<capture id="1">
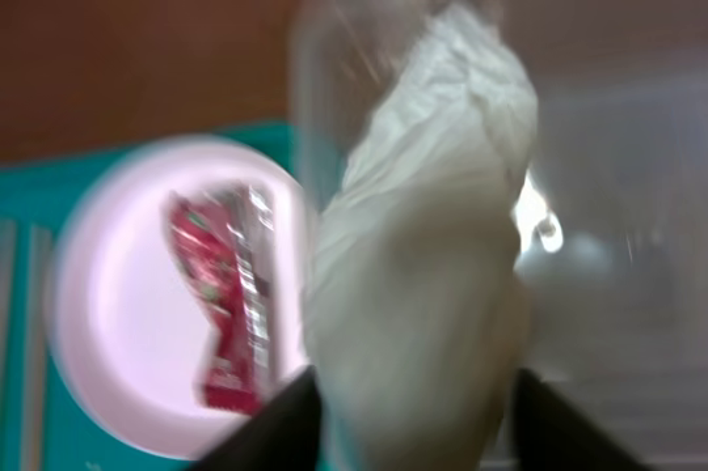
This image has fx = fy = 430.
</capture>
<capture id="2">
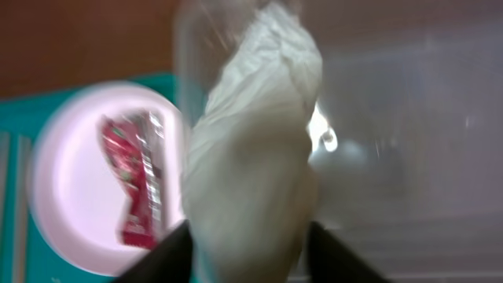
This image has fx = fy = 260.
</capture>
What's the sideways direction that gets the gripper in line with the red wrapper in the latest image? left
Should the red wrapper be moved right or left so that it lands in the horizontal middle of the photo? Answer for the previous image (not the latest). right
